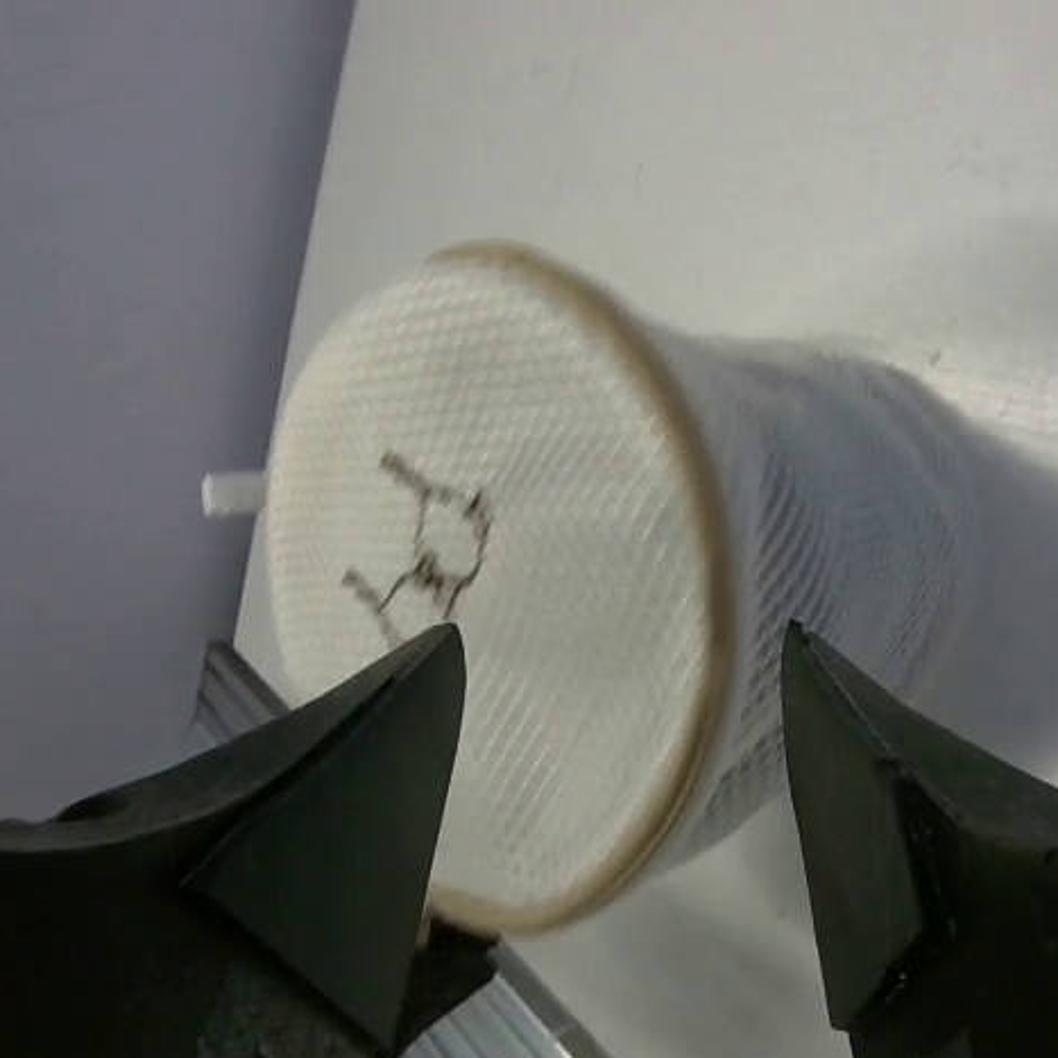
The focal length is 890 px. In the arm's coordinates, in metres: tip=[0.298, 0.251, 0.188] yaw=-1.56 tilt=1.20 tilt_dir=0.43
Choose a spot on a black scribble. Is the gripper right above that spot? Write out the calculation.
Black scribble: pixel (429, 576)
Where the gripper would land: (716, 651)
Gap right in the image ≈ -0.083 m
Gap up in the image ≈ 0.019 m
Image right, in the arm's axes = (cos(yaw), sin(yaw)) = (cos(-1.56), sin(-1.56)) = (0.011, -1.000)
Image up, in the arm's axes = (-sin(yaw), cos(yaw)) = (1.000, 0.011)
Move = gap right × image right + gap up × image up = -0.083 × (0.011, -1.000) + 0.019 × (1.000, 0.011) = (0.018, 0.083) m
Goal = tip + move = (0.298, 0.251) + (0.018, 0.083) = (0.316, 0.334) m
Distance to move = √(0.018² + 0.083²) = 0.085 m
Lined up (within 0.02 m)? 0.085 ≥ 0.02, so no
